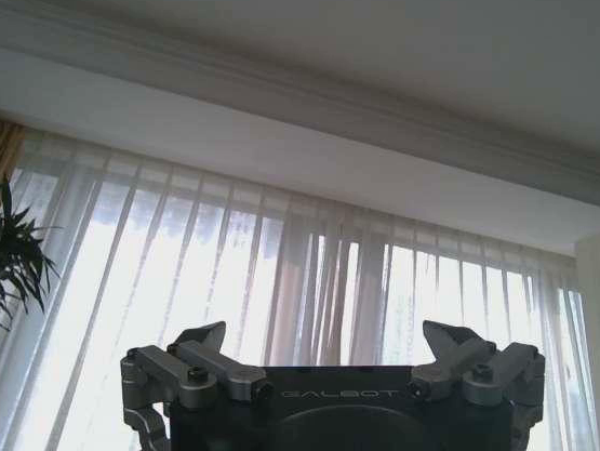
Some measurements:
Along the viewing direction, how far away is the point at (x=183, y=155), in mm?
2339 millimeters
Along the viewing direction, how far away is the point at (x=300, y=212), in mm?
2711 millimeters
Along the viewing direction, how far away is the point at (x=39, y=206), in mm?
2353 millimeters
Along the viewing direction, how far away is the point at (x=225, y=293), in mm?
2420 millimeters
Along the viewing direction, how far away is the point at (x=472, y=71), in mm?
1771 millimeters
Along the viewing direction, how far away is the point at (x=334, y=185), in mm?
2415 millimeters
